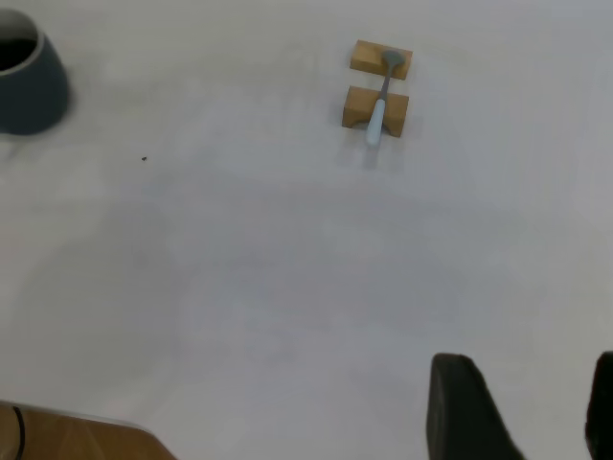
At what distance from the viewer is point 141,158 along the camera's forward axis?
1.839ft

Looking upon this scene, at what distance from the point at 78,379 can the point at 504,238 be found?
0.38 metres

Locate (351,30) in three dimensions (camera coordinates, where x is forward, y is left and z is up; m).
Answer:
(0.652, -0.055, 0.229)

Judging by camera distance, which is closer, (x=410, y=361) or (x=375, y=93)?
(x=410, y=361)

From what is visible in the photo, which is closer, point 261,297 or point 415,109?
point 261,297

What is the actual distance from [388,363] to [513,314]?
118 mm

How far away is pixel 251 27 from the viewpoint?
0.65 metres

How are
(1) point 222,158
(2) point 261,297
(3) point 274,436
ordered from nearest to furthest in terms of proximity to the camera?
1. (3) point 274,436
2. (2) point 261,297
3. (1) point 222,158

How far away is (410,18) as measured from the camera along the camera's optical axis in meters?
0.66

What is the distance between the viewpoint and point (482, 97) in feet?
2.01

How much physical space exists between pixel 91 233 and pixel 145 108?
146 millimetres

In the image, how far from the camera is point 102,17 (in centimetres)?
64.8

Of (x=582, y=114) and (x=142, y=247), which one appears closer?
(x=142, y=247)

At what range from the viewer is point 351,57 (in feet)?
2.01

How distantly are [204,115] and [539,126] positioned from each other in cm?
33.9

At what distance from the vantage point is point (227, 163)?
0.56 metres

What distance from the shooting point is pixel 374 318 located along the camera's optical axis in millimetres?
492

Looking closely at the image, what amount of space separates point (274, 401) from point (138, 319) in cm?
13.1

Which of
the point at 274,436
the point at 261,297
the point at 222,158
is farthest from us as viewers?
the point at 222,158

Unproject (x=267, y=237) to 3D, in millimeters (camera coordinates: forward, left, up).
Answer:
(525, 31, -1)

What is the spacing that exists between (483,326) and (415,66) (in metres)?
0.29

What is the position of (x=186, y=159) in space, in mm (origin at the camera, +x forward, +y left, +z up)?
(562, 112, 73)

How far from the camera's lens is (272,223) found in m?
0.53
